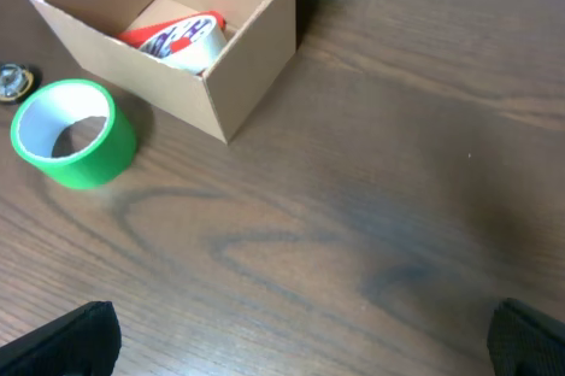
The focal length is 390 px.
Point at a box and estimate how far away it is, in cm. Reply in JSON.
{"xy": [94, 4], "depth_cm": 38.5}
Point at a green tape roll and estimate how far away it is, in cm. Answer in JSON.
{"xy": [70, 100], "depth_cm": 36.5}
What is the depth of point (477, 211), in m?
0.35
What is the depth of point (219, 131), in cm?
36.2
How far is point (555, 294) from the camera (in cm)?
32.2
